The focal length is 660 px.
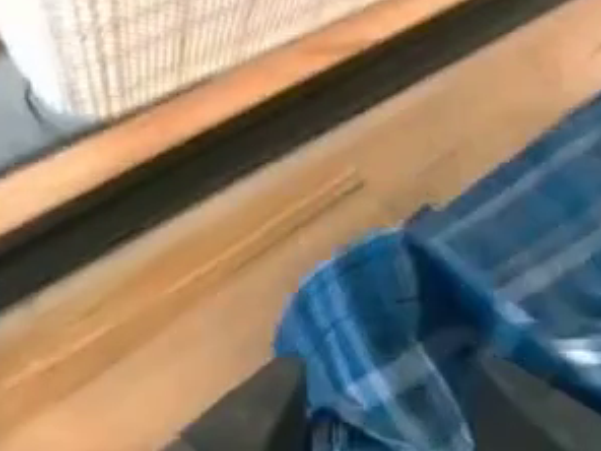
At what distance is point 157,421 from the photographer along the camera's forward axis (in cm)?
23.5

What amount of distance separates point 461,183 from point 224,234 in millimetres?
111

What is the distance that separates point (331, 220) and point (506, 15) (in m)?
0.147

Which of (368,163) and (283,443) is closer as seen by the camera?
(283,443)

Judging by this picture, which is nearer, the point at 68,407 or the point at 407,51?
the point at 68,407

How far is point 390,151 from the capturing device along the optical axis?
0.295m

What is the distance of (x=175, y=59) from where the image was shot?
24.7cm

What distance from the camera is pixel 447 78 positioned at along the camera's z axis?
31.5cm

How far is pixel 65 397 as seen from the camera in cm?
23.1

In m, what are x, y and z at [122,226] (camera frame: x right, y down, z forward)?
(-0.066, 0.001, 0.252)

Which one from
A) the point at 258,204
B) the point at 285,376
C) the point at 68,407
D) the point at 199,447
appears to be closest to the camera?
the point at 199,447

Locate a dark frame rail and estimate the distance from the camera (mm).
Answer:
(189, 167), 263 mm

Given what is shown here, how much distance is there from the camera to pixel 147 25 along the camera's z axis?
0.705 feet

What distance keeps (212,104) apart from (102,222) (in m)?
0.065

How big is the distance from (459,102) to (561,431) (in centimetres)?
25.7

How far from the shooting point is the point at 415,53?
309 mm

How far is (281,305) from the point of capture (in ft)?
0.854

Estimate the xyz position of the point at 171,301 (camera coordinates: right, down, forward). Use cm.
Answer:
(-4.9, 2.9, 25.1)
